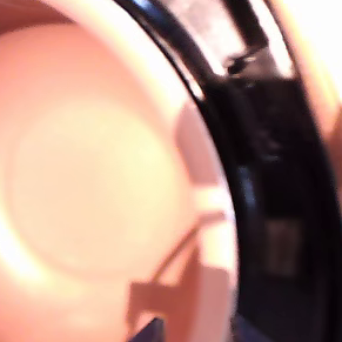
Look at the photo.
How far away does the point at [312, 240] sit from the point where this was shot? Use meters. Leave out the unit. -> 0.149
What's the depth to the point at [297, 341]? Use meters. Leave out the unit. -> 0.156
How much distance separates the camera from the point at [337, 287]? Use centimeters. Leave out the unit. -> 15.0
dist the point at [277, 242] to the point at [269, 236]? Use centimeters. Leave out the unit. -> 0.3
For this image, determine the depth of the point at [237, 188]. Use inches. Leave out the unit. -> 6.0
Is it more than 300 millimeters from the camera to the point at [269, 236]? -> no
